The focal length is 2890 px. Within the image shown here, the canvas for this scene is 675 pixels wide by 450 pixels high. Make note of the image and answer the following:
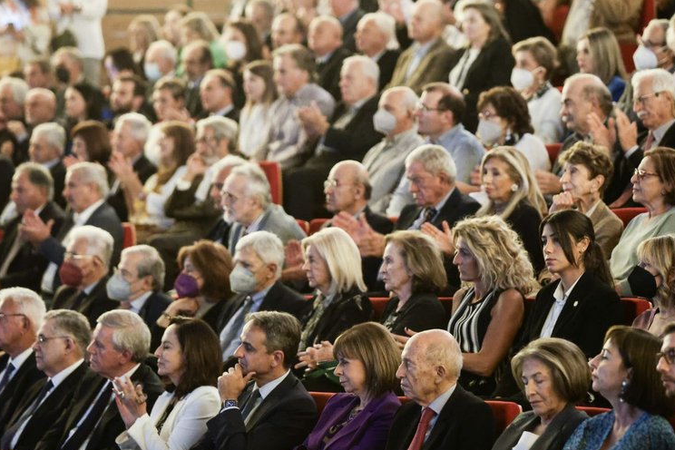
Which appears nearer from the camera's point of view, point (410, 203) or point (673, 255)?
point (673, 255)

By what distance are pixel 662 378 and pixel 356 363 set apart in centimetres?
185

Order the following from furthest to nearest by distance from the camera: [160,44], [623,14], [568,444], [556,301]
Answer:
[160,44]
[623,14]
[556,301]
[568,444]

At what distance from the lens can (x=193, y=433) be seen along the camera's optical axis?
9429mm

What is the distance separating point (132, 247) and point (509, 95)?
66.5 inches

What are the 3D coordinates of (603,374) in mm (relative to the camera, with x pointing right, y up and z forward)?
(656, -368, 7114)

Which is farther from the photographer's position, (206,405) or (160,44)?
(160,44)

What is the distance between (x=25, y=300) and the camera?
37.1 feet

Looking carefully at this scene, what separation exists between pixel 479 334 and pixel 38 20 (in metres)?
10.7

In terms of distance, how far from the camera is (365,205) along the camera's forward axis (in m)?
11.8

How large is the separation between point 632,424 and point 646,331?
276mm

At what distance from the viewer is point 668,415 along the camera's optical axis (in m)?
7.14

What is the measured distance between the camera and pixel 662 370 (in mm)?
6804

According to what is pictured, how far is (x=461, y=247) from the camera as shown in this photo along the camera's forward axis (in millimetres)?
9263

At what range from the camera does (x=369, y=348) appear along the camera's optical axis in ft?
28.1

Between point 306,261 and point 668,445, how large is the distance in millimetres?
3554

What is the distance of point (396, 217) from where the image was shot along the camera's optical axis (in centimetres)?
1231

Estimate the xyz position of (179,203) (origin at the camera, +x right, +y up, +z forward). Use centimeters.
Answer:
(-76, 10, 1395)

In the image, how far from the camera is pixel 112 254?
13308 mm

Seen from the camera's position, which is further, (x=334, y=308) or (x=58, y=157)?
(x=58, y=157)

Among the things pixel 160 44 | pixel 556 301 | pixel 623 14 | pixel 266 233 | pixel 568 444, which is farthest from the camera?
pixel 160 44

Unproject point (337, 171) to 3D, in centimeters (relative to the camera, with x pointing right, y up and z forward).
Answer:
(0, 22, 1172)

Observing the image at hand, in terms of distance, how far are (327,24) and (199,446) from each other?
7028 mm
